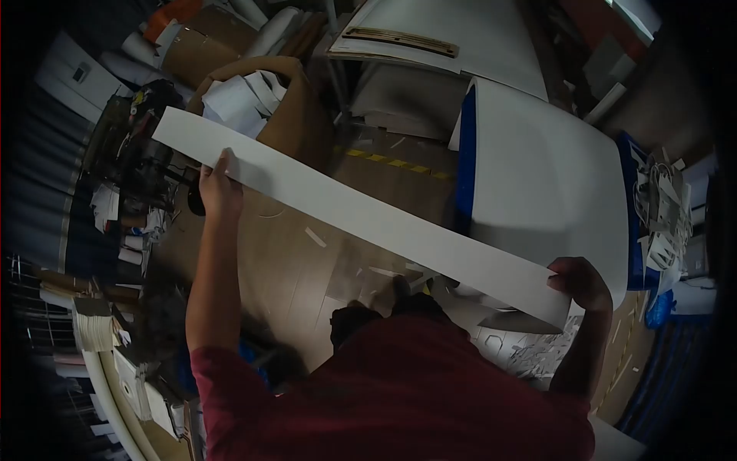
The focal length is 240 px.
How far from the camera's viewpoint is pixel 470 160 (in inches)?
20.59

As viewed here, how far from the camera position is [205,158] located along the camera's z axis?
0.345 metres

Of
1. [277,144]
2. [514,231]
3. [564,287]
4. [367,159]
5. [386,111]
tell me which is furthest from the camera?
[367,159]

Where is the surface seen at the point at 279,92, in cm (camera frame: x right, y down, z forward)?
(-43.9, -68.3, 102.2)

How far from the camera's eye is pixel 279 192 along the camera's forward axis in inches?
15.31

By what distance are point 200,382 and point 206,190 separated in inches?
11.62

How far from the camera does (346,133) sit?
60.63 inches

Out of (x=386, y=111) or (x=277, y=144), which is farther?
(x=386, y=111)

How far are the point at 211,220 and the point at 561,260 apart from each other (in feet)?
1.815

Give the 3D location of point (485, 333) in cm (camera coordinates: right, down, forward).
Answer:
(79.4, 71.7, 128.3)

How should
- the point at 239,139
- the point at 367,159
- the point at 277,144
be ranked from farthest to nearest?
1. the point at 367,159
2. the point at 277,144
3. the point at 239,139

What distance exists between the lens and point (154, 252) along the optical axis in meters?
1.524

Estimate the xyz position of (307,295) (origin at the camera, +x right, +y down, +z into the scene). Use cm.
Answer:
(-36.6, 45.2, 142.3)

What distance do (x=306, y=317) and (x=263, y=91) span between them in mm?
1381

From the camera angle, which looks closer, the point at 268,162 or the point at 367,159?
the point at 268,162

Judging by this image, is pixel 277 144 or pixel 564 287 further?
pixel 277 144

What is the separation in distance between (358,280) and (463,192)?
1.026 m

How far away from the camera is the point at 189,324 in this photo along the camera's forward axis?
0.882 feet

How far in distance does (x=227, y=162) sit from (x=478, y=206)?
1.683 ft

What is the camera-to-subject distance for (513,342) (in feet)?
3.935

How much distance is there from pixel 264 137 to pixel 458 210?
75.1 cm

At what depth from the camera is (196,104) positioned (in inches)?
39.20

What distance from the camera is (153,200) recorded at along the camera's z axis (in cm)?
165.6
